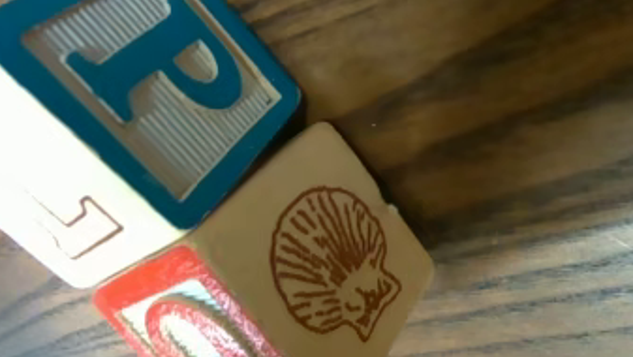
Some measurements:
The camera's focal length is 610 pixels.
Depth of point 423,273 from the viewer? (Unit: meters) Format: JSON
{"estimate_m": 0.096}
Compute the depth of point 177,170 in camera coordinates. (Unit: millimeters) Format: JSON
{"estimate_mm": 74}
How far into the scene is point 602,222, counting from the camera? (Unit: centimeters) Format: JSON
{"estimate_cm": 8.0}
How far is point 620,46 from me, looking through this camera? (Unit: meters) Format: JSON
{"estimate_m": 0.064}
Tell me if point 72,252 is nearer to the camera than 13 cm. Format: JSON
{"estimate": true}
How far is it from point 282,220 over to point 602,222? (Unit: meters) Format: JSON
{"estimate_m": 0.044}
